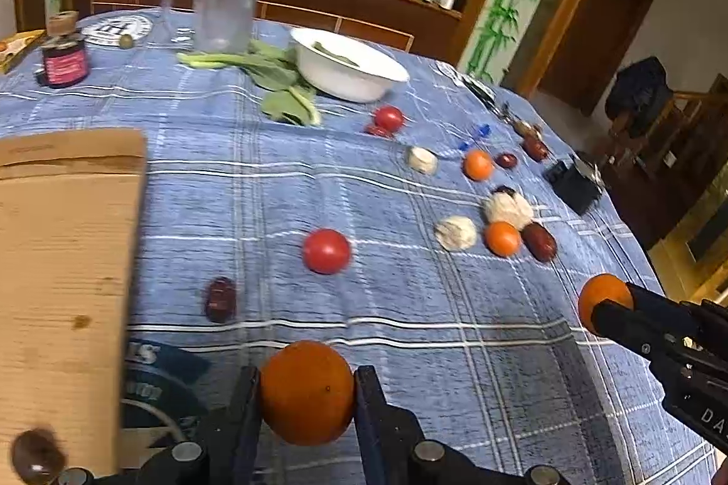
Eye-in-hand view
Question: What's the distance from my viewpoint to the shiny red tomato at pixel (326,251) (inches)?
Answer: About 9.6 inches.

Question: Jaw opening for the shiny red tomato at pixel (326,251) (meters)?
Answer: About 0.033 meters.

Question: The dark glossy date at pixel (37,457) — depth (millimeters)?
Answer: About 128 millimeters.

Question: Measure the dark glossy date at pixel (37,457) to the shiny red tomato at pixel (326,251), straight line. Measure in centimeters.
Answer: About 20.2 centimeters.

